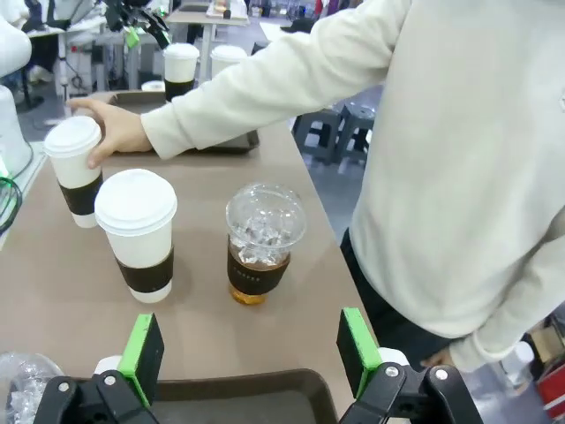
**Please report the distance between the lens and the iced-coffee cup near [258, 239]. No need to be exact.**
Around 0.33 metres.

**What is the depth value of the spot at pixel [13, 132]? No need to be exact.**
Around 0.63 metres.

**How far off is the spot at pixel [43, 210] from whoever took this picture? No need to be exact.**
Around 0.46 metres.

